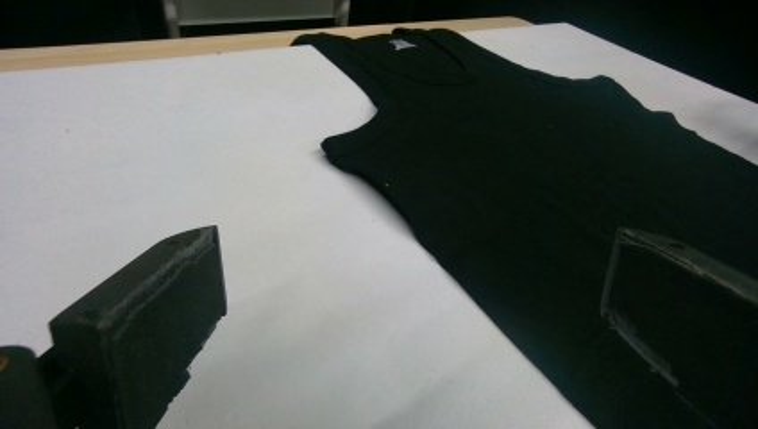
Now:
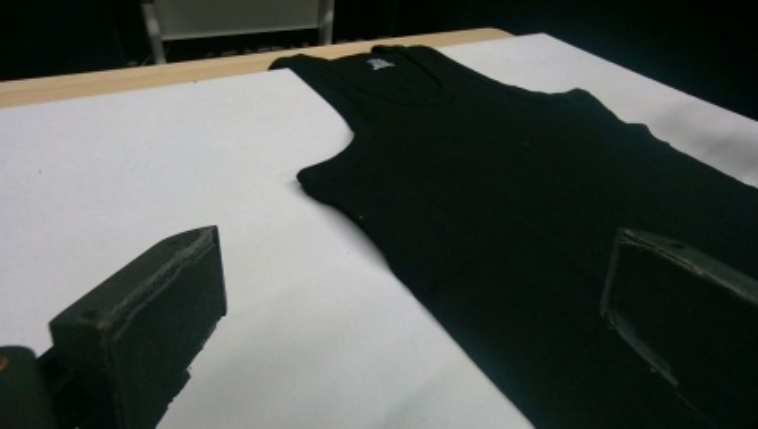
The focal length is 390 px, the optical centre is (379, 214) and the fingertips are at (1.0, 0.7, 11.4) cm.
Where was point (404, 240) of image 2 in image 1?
[429, 210]
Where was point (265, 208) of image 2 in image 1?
[289, 174]
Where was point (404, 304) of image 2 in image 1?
[429, 273]
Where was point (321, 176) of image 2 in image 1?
[345, 146]
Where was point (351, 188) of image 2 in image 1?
[375, 159]
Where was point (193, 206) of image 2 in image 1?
[219, 169]
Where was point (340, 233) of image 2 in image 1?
[364, 200]
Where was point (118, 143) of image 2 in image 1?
[143, 107]
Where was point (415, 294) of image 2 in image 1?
[440, 262]
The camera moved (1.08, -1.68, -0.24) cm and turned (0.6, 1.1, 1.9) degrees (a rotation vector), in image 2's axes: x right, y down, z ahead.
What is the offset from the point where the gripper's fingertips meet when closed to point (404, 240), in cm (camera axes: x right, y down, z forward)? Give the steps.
Match in image 1: (429, 210)
Lens distortion: small
Corrected for the turn = (429, 210) rotated by (-0.6, -1.1, -1.9) degrees = (421, 213)
Disparity in y = 213 − 240 = -27 px
Pixels from centre = 213 − 214 = -1 px
Depth = (focal length × move down − pixels from centre × move ahead) ÷ disparity = (390 × (-1.68) − (-1) × (-0.24)) ÷ (-27) = (-655.2 − 0.24) ÷ (-27) = -655.44 ÷ (-27) = 24.3 cm
Right of the camera = (x − centre x) × depth ÷ focal length = (404 − 379) × 24.3 ÷ 390 = 1.6 cm
Down from the camera = (y − centre y) × depth ÷ focal length = (240 − 214) × 24.3 ÷ 390 = 1.6 cm
From the fingertips = (right, down, depth) − fingertips = (1.6, 1.6, 24.3) − (1.0, 0.7, 11.4) = (0.6, 0.9, 12.9) cm
If I closed now, would that point be between the fingertips? no
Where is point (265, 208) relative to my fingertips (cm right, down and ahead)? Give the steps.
Match in image 1: (289, 174)
Lens distortion: small
Corrected for the turn = (289, 174) rotated by (-0.6, -1.1, -1.9) degrees = (280, 181)
Disparity in y = 181 − 208 = -27 px
Pixels from centre = 181 − 214 = -33 px
Depth = (focal length × move down − pixels from centre × move ahead) ÷ disparity = (390 × (-1.68) − (-33) × (-0.24)) ÷ (-27) = (-655.2 − 7.92) ÷ (-27) = -663.12 ÷ (-27) = 24.6 cm
Right of the camera = (x − centre x) × depth ÷ focal length = (265 − 379) × 24.6 ÷ 390 = -7.2 cm
Down from the camera = (y − centre y) × depth ÷ focal length = (208 − 214) × 24.6 ÷ 390 = -0.4 cm
From the fingertips = (right, down, depth) − fingertips = (-7.2, -0.4, 24.6) − (1.0, 0.7, 11.4) = (-8.2, -1.1, 13.2) cm
If I closed now, would that point be between the fingertips? no
